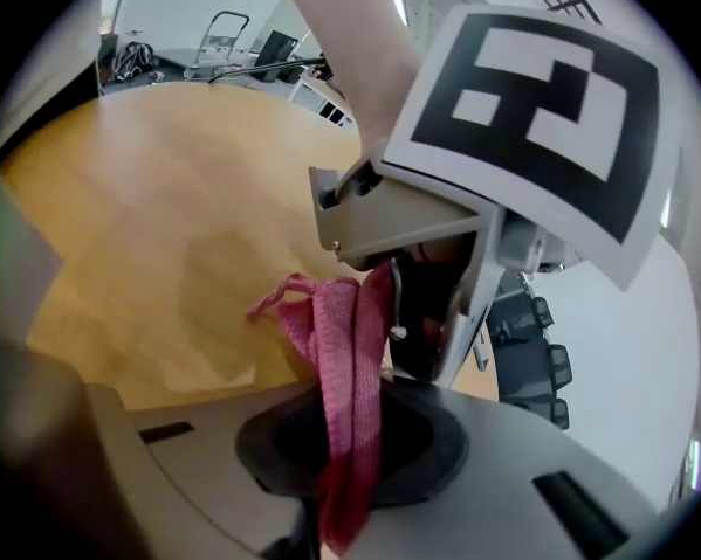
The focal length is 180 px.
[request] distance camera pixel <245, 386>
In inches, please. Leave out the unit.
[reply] 4.4
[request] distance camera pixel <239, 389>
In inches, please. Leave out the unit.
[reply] 4.3
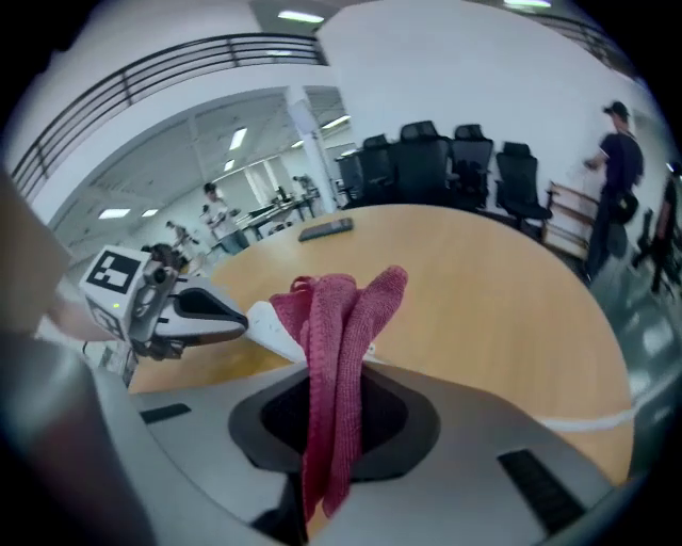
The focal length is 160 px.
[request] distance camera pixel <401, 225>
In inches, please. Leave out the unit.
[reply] 15.6
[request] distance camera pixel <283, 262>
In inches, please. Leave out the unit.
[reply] 15.5
